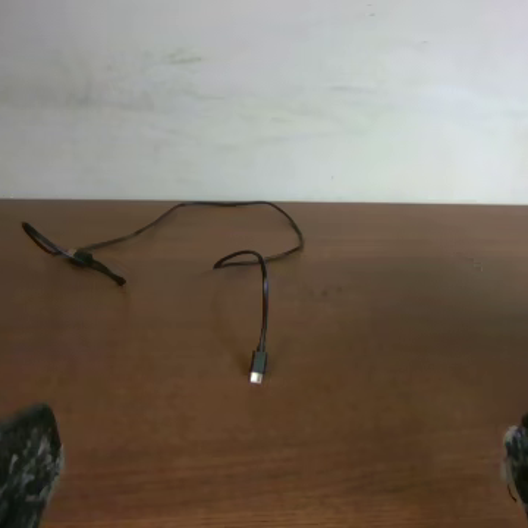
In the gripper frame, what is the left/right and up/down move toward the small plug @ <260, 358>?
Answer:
Left: 0.026 metres, down: 0.148 metres
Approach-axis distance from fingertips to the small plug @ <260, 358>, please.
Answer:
Around 0.219 metres
